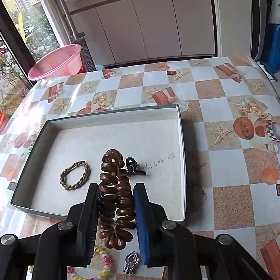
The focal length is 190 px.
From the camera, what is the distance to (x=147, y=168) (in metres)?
0.306

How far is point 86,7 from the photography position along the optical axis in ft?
3.788

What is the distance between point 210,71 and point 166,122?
0.210 meters

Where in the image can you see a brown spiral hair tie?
(116, 200)

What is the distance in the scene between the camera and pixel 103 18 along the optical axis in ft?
4.071

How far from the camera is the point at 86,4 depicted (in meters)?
1.131

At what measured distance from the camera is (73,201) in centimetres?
29.1

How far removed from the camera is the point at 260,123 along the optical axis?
1.023 feet

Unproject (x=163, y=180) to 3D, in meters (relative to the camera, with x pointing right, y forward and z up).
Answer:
(0.037, 0.288, -0.062)

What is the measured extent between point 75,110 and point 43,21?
1363 mm

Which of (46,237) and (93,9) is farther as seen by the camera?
(93,9)

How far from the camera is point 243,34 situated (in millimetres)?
1083

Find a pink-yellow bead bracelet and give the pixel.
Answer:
(100,271)

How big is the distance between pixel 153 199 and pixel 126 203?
0.560 ft

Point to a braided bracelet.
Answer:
(75, 175)

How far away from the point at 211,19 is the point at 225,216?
143.7 centimetres

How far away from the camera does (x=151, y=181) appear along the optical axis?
291 millimetres

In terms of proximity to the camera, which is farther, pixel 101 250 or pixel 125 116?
pixel 125 116

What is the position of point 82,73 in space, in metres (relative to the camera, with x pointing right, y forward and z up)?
(-0.183, 0.576, 0.218)

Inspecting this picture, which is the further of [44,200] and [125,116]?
[125,116]
